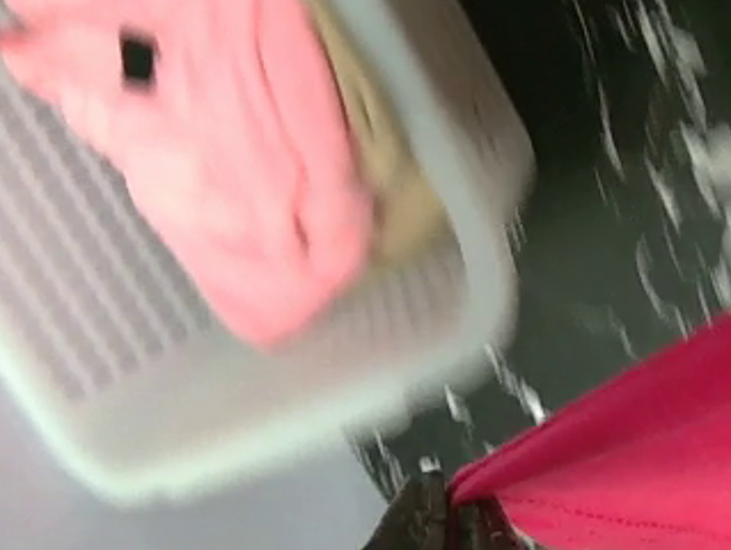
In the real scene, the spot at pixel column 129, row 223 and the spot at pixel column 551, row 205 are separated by 20.7 cm, point to point.
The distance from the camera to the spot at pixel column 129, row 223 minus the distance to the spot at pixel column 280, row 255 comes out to 12.4 cm.
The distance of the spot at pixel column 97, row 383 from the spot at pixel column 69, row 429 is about 2.5 cm.
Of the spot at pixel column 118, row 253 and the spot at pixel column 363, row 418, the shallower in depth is the spot at pixel column 363, row 418.
